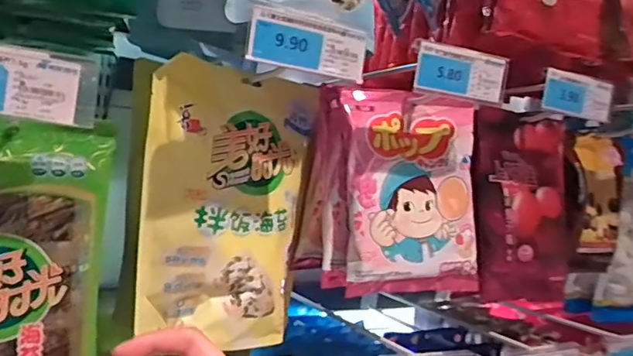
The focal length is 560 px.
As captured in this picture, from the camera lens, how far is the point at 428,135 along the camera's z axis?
0.551 m

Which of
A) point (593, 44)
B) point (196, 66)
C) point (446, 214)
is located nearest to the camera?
point (196, 66)

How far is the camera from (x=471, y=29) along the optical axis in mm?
619

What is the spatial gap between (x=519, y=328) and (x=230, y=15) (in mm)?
627

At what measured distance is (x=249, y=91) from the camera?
523 millimetres

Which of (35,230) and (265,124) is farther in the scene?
(265,124)

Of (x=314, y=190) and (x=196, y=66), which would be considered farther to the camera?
(x=314, y=190)

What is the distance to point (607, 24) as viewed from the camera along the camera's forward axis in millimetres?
624

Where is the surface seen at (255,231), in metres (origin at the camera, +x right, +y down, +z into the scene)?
(-0.055, 0.048, 0.506)

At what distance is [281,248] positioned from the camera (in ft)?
1.744

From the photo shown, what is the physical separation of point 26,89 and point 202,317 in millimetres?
239

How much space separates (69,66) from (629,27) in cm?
58.6

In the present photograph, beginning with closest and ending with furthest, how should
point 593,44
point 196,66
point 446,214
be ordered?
1. point 196,66
2. point 446,214
3. point 593,44

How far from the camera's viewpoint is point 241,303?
498 millimetres

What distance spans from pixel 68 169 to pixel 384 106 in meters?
0.286

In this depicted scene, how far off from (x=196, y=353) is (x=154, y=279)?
0.173m

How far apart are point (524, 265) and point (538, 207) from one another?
65 millimetres

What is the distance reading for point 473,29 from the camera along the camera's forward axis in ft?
2.028

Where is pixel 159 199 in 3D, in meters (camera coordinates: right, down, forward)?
(-0.130, 0.018, 0.463)

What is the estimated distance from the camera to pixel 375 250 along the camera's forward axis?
1.661 feet

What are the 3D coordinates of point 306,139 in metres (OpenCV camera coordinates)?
(-0.010, -0.039, 0.574)

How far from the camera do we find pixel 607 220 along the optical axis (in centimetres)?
70.2

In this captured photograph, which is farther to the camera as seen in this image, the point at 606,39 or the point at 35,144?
the point at 606,39
